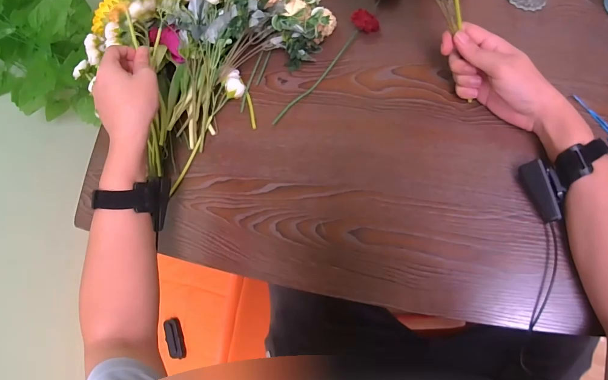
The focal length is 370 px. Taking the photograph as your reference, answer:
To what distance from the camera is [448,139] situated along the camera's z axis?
42.6 centimetres

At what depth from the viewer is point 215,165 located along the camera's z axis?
542mm

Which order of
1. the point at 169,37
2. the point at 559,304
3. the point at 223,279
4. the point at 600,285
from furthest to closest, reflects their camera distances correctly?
the point at 223,279
the point at 169,37
the point at 559,304
the point at 600,285

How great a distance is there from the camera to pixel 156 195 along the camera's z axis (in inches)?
17.33

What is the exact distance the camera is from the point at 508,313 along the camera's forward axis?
0.36m

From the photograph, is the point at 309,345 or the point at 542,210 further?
the point at 309,345

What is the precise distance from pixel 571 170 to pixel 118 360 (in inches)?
19.54

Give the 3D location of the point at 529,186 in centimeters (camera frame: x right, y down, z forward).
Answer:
(25.0, -0.6, 35.8)

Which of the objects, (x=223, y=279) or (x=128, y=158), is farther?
(x=223, y=279)

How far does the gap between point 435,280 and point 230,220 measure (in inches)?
11.06

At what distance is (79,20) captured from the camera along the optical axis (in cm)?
67.9

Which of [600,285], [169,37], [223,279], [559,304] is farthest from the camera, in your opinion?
[223,279]

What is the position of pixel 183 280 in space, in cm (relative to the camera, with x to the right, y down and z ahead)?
(-31.4, 23.3, 91.3)

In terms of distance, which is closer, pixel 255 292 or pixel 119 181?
pixel 119 181

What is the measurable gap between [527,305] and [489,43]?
298 millimetres

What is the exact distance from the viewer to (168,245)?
0.54m

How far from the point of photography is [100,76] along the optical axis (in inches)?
15.24

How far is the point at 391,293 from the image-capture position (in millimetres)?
404

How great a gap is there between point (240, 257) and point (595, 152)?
453 millimetres

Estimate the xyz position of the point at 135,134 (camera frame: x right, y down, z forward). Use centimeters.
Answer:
(-19.0, -6.4, 38.9)

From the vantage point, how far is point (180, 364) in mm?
866

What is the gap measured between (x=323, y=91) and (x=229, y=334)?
0.68 meters

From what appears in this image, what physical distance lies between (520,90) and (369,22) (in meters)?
0.24
